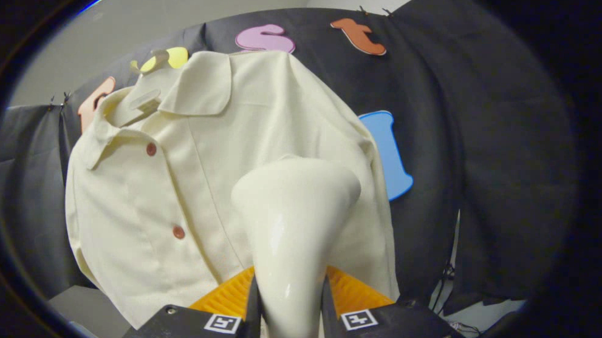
<question>What is the depth value of the point at 287,298? Use a full sentence.</question>
<answer>The estimated depth of the point at 287,298 from the camera is 85 mm.</answer>
<question>Of the point at 352,57 and the point at 236,122, which one is farther from the camera? Use a full sentence.</question>
<answer>In this photo, of the point at 236,122 and the point at 352,57, the more distant one is the point at 352,57.</answer>
<question>Less than 37 mm from the camera: is that where the point at 225,304 is?</question>
<answer>no</answer>
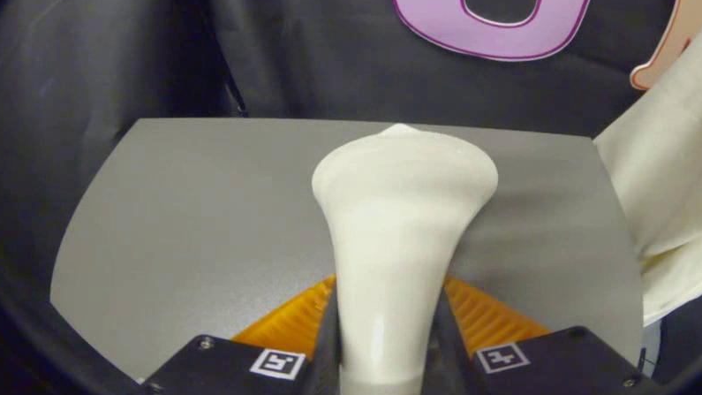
<question>What is the depth value of the square markers at 277,363? Use a full sentence.</question>
<answer>The estimated depth of the square markers at 277,363 from the camera is 70 mm.</answer>
<question>Of the grey table at 191,224 and the point at 235,12, which one is farther from the camera? Use a full sentence.</question>
<answer>In this photo, of the point at 235,12 and the grey table at 191,224, the more distant one is the point at 235,12.</answer>
<question>Less than 100 mm from the camera: is that where the point at 187,243 is?</question>
<answer>no</answer>
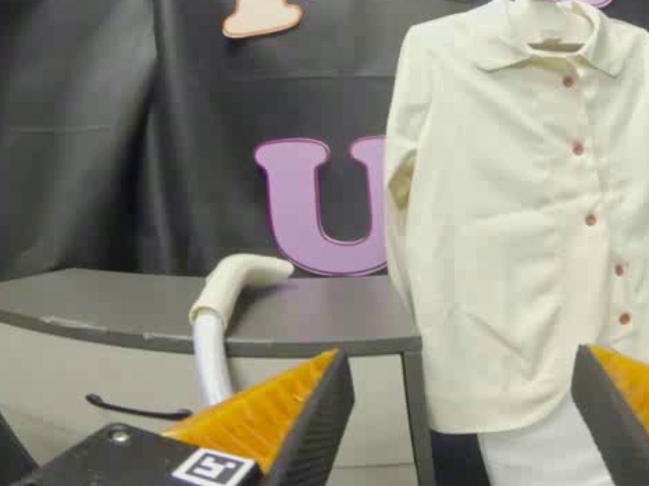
<question>What is the depth value of the cabinet at 121,307? Use a full sentence.</question>
<answer>The estimated depth of the cabinet at 121,307 from the camera is 470 mm.</answer>
<question>Of the shirt at 545,203 and the point at 128,213, which one is farther from the camera? Use a full sentence.</question>
<answer>In this photo, of the point at 128,213 and the shirt at 545,203, the more distant one is the point at 128,213.</answer>
<question>Less than 200 mm from the camera: is that where the point at 477,331 is?</question>
<answer>no</answer>
